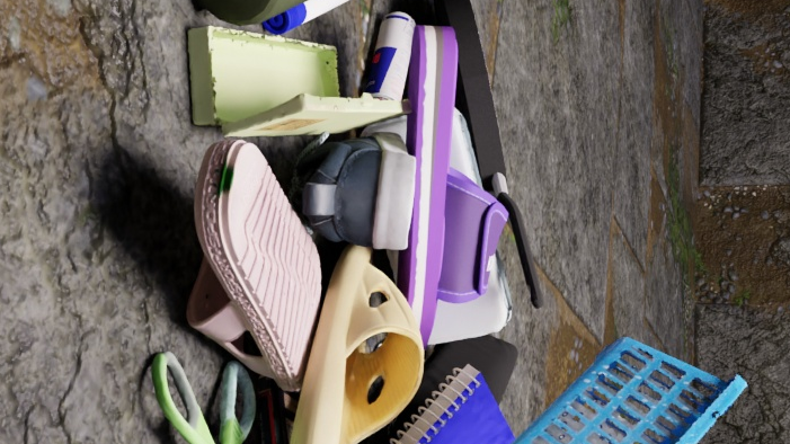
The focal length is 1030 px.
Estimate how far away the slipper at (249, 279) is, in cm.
66.9
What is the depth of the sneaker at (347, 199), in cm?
77.7
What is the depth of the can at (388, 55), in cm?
93.0
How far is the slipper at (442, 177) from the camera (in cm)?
83.3
